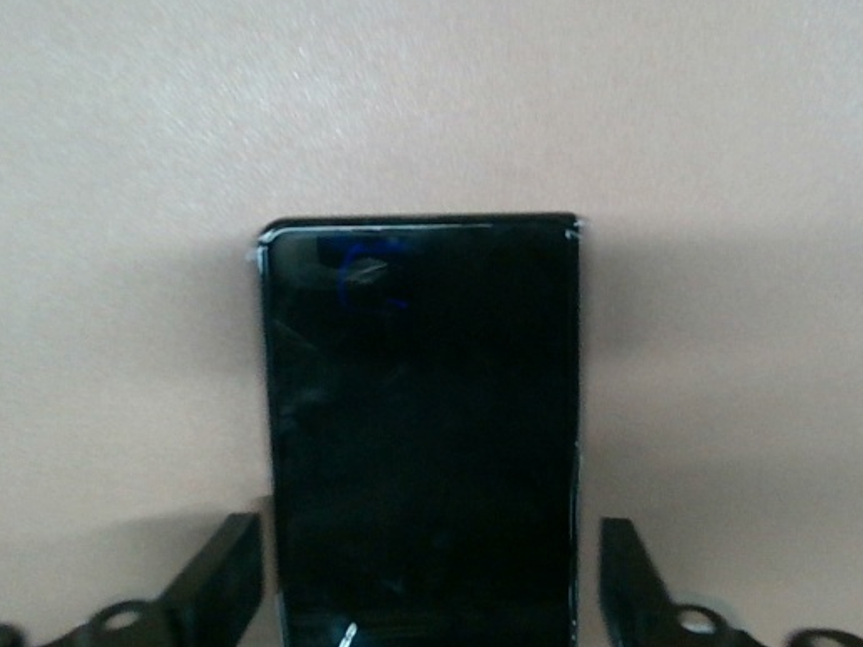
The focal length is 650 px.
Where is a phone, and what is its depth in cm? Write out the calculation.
Pixel: (423, 335)
Opposite edges: (271, 450), (577, 450)
Apparent size = 577 - 271 = 306 px
True size ≈ 5.9 cm
Depth = focal length * true size / apparent size = 650 * 5.9 / 306 = 12.5 cm
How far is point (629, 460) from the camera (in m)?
0.167
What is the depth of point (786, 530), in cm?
17.5
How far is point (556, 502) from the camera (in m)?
0.128
